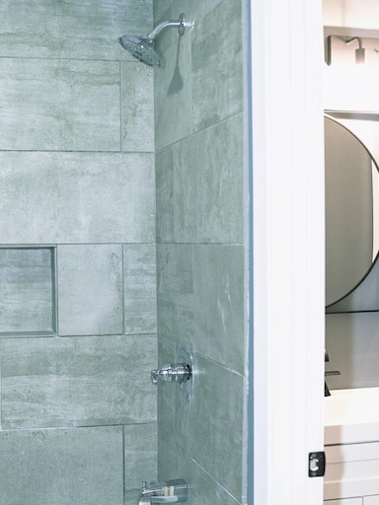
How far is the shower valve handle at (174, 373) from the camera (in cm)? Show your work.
Edges: (150, 377), (192, 372)
Real size ≈ 13.2 cm
Size in the image = sqrt((192 - 150)^2 + (377 - 372)^2) = 42 px
Focal length ≈ 770 px
Distance from the camera = focal length * real size / size in the image = 770 * 13.2 / 42 = 242.0 cm
